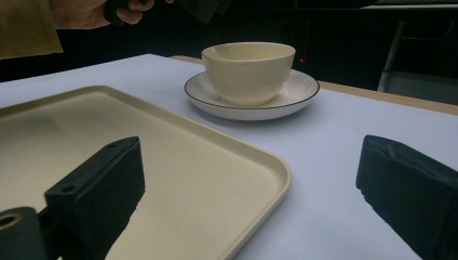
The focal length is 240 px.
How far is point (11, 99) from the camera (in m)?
0.38
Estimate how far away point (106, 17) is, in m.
0.28
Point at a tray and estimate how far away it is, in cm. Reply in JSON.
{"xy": [218, 182], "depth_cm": 19.4}
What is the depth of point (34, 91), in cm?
40.6
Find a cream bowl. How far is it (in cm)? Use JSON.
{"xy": [246, 66], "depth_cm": 25.9}
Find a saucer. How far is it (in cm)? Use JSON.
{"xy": [300, 89], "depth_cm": 32.9}
